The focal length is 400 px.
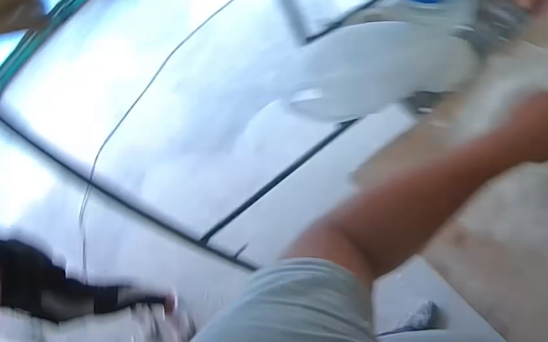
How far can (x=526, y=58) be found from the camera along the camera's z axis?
638mm

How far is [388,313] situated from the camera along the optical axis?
126.9 centimetres

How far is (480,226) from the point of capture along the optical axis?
1.840ft

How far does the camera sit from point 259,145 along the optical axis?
1.884 metres

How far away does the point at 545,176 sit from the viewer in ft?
1.749

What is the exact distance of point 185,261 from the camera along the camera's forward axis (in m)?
1.691

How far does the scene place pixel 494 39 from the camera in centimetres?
69.2

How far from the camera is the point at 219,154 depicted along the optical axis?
195.2 cm
